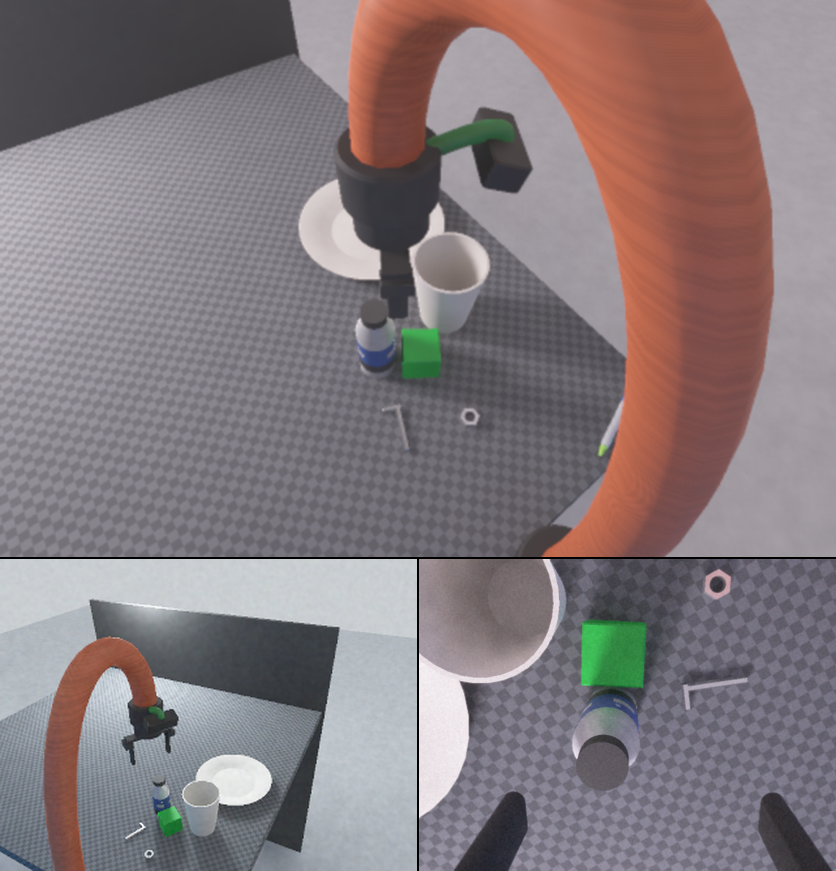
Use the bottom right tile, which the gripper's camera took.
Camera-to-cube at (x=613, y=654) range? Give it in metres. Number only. 0.282
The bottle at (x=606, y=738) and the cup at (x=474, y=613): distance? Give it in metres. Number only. 0.146
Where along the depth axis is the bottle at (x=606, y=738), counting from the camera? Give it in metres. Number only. 0.226
